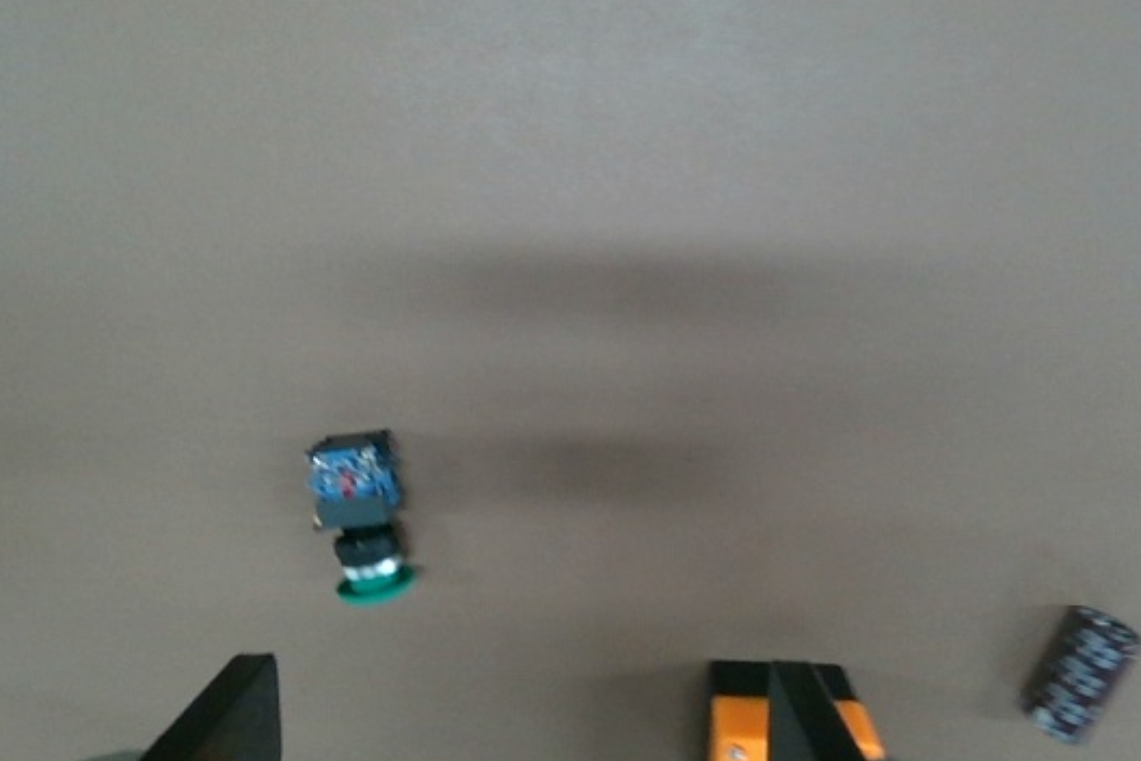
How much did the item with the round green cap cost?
The photo can't show what it cost.

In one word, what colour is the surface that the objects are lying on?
Grey

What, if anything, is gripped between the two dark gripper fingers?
Nothing that can be seen

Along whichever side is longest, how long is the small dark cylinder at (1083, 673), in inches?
Roughly 2.6 inches

